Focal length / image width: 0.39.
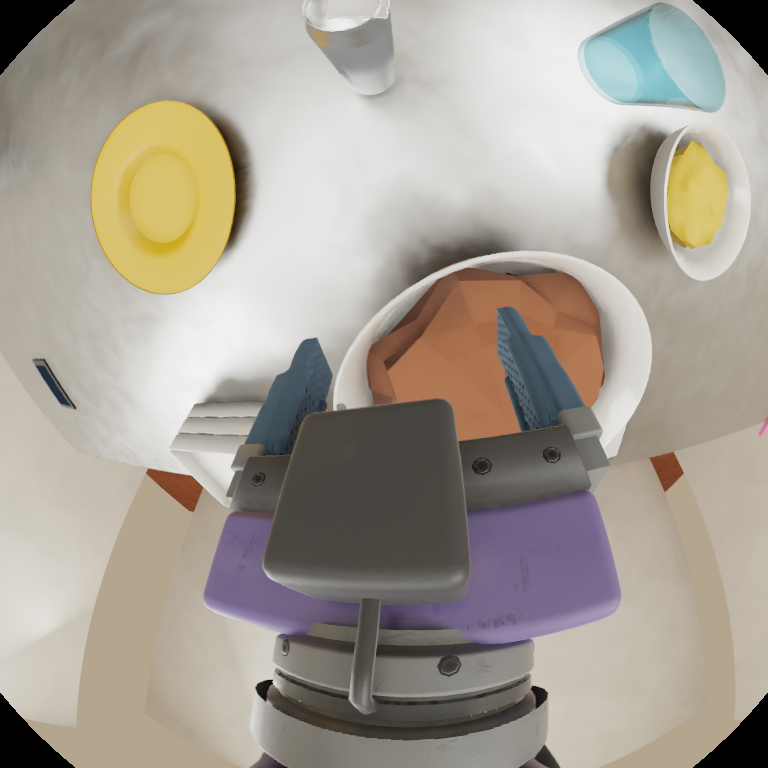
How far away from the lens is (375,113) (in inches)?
6.22

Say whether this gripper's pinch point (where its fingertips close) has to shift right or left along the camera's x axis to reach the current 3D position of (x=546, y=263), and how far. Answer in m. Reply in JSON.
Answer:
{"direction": "right", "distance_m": 0.107}

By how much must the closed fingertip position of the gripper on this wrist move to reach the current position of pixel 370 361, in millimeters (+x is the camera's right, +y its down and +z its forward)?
(-25, 2, 105)

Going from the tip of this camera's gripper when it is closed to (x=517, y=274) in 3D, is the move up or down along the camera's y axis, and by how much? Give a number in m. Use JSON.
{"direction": "up", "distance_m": 0.069}

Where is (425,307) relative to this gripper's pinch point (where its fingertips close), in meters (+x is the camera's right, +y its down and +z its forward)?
(0.019, -0.038, 0.068)

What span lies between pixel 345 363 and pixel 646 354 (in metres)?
0.255

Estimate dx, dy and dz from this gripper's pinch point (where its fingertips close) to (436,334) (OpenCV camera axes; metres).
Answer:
(0.026, -0.015, 0.061)

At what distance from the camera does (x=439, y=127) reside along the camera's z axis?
0.535 feet

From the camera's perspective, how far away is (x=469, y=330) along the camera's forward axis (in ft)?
0.701

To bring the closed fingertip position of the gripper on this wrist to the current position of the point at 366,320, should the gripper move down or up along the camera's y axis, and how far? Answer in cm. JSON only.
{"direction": "up", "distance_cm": 4.1}

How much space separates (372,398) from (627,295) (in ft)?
0.818

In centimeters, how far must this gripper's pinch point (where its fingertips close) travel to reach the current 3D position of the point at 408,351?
7.2

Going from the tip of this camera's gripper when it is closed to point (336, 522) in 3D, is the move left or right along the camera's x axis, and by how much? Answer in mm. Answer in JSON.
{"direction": "left", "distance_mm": 20}

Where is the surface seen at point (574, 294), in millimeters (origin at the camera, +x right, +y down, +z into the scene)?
(154, -72, 199)

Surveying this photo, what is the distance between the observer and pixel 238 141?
0.168m

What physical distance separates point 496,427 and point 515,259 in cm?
15.3

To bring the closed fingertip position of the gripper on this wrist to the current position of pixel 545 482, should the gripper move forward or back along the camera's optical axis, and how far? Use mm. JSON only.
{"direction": "back", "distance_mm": 98}

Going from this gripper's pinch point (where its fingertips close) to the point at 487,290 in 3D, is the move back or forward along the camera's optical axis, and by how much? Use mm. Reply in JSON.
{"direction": "forward", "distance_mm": 41}

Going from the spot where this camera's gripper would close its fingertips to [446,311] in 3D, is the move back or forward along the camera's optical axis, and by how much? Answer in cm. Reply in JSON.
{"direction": "forward", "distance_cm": 5.2}

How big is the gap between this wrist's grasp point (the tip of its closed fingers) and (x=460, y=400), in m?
0.112
